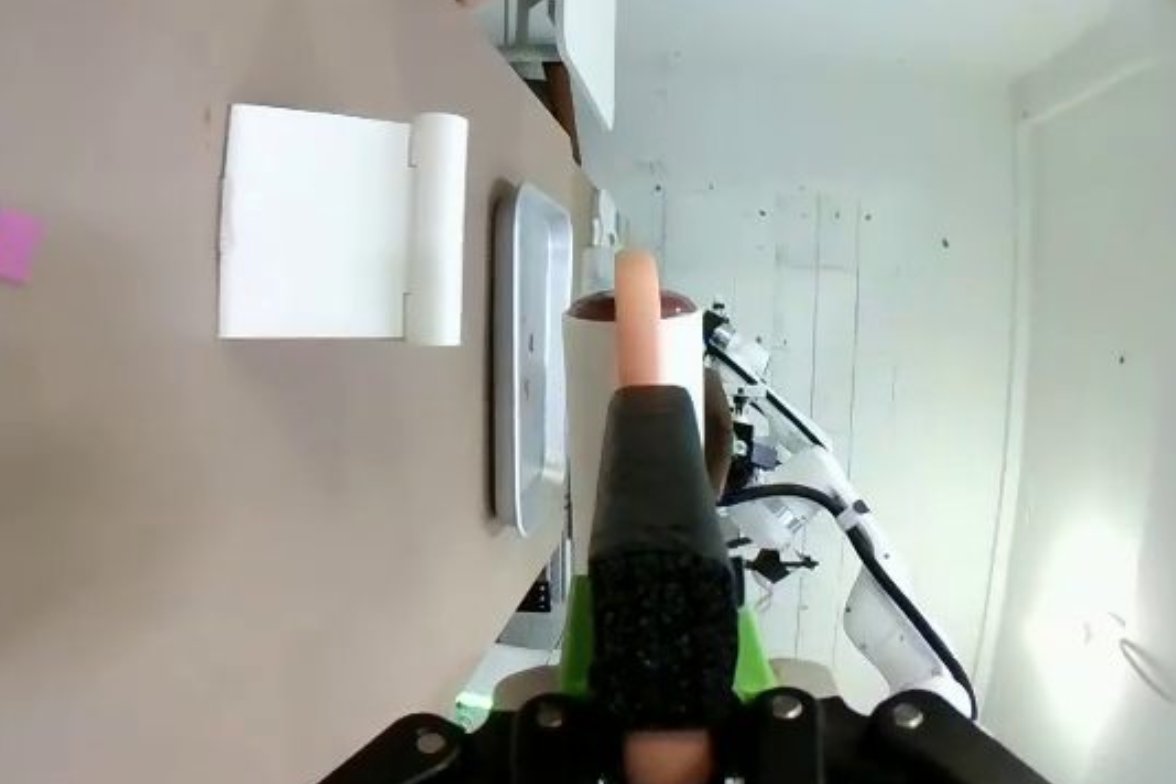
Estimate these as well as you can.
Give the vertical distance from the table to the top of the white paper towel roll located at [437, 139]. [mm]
Approximately 88 mm.
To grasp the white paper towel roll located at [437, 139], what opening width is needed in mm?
Approximately 24 mm.
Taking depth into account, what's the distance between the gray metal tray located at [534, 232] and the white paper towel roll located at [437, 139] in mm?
Approximately 560 mm.
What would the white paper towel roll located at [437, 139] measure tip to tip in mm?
Approximately 106 mm.
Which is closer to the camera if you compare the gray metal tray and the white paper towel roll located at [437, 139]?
The white paper towel roll.
